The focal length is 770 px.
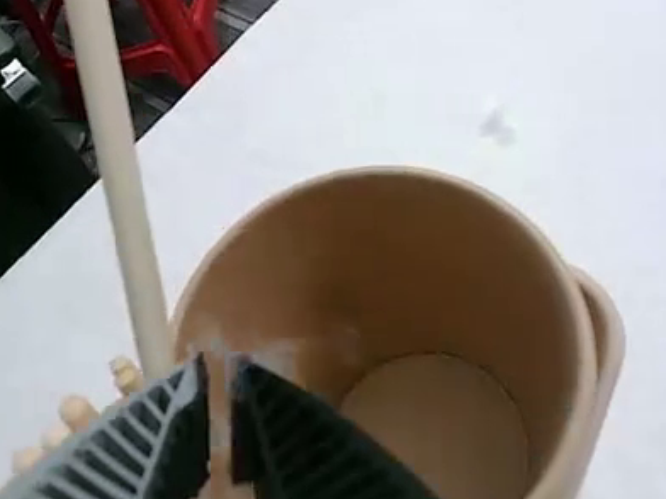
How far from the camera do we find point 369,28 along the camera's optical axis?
1.249ft

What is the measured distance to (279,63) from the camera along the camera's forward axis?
38.0 centimetres

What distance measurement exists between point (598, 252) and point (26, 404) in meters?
0.246

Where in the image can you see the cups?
(422, 314)

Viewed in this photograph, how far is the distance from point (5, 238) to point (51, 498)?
1.879 feet

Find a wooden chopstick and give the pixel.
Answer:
[112, 146]

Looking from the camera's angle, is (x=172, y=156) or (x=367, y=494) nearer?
(x=367, y=494)

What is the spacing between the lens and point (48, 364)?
33.2 cm

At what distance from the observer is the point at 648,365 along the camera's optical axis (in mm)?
299

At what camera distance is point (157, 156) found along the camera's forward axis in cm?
36.9

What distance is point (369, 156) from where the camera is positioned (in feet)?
1.155

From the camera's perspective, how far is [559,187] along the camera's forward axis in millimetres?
333

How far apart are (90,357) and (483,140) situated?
19.7 centimetres

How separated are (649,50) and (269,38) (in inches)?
6.80

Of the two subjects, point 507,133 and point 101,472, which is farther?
point 507,133

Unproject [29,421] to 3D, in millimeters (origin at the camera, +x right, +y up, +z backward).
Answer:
(-130, -75, -323)

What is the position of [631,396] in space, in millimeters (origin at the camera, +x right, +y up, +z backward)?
(106, -52, -296)

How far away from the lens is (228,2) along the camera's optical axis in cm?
111.4
